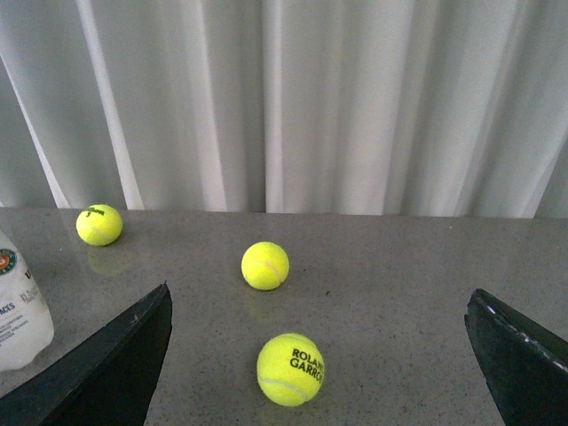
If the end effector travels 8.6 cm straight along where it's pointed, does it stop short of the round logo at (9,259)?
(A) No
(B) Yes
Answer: (B)
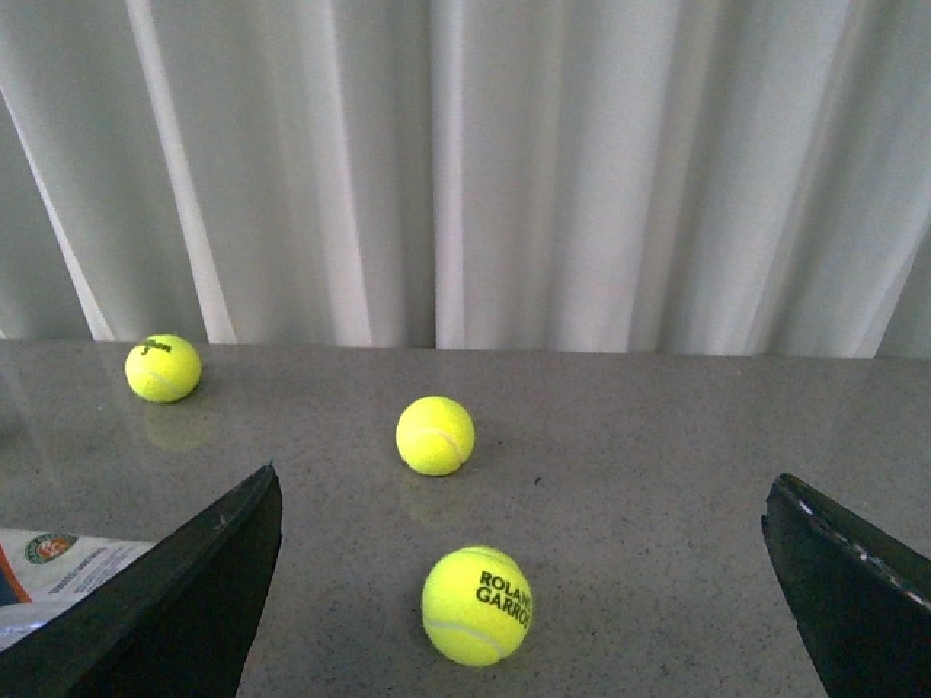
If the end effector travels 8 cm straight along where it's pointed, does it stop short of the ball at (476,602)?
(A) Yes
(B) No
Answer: (A)
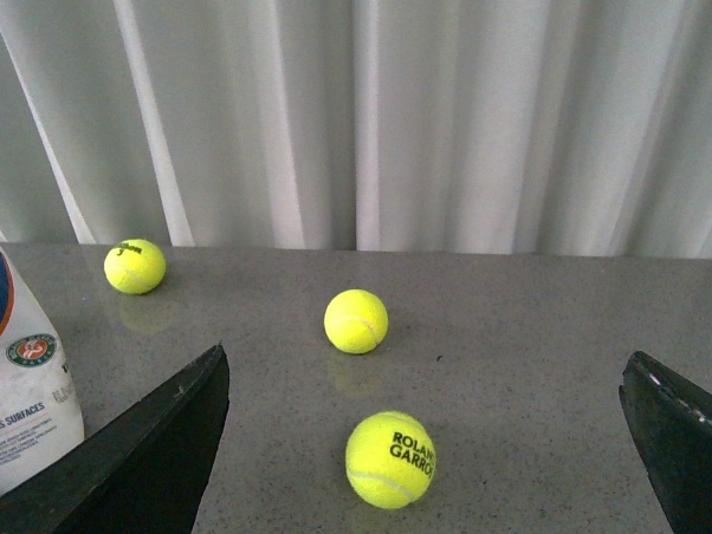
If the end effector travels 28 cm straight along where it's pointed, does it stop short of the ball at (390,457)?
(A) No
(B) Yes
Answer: (A)
